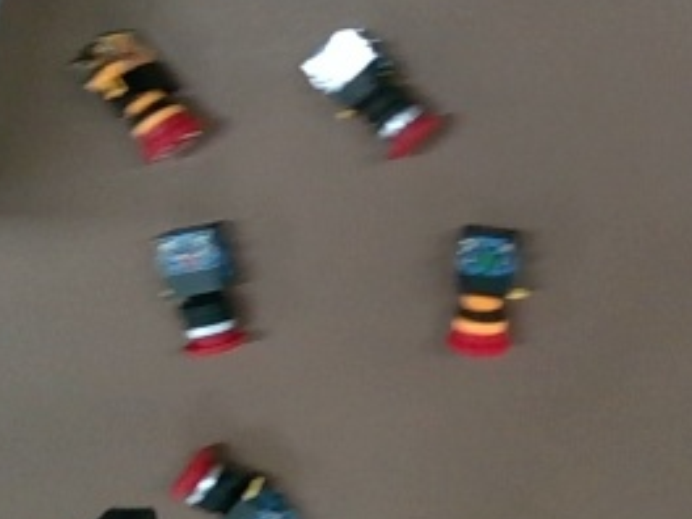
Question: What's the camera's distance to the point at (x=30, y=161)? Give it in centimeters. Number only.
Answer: 67.6

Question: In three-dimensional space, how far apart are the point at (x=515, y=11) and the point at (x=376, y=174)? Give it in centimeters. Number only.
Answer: 13.1

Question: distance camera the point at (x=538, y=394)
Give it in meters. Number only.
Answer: 0.649

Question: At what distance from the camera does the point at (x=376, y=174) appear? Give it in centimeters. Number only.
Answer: 63.4

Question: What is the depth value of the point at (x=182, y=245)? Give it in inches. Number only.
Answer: 25.3

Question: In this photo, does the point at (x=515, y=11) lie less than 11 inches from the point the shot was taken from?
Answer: no

